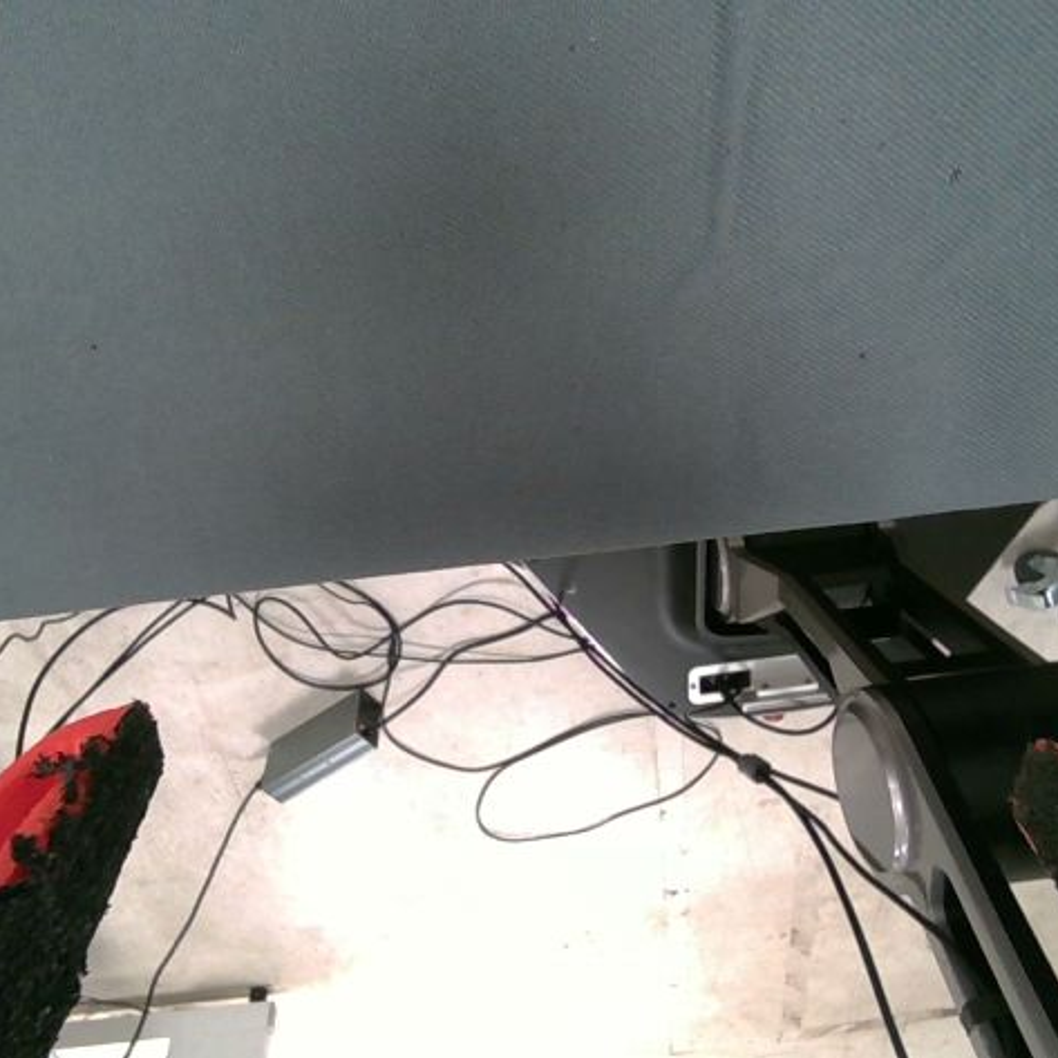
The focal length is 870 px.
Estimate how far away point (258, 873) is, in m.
1.628
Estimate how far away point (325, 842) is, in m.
1.587
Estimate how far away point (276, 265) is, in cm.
16.7
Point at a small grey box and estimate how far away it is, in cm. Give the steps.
Position in the image: (341, 732)
Endpoints: (262, 778), (378, 711)
Apparent size = √((378 − 262)² + (778 − 711)²) = 134 px
True size ≈ 21.9 cm
Distance from the camera = focal length × true size ÷ apparent size = 870 × 21.9 ÷ 134 = 142.2 cm
